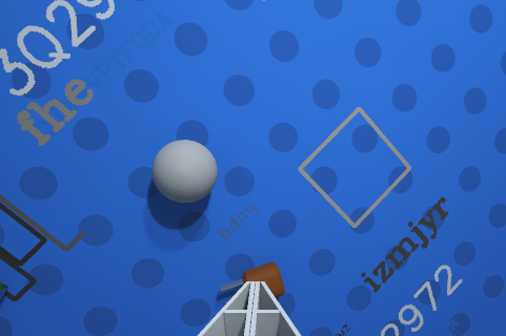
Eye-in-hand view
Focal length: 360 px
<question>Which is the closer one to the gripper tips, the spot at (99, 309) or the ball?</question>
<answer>ball</answer>
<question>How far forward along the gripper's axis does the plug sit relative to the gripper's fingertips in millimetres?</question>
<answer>86</answer>
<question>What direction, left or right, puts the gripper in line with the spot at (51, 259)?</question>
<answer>left</answer>
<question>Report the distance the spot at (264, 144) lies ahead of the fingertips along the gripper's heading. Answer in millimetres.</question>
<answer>135</answer>
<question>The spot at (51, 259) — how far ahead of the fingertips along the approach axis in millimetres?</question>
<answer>81</answer>
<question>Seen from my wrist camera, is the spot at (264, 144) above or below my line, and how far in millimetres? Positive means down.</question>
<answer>-16</answer>
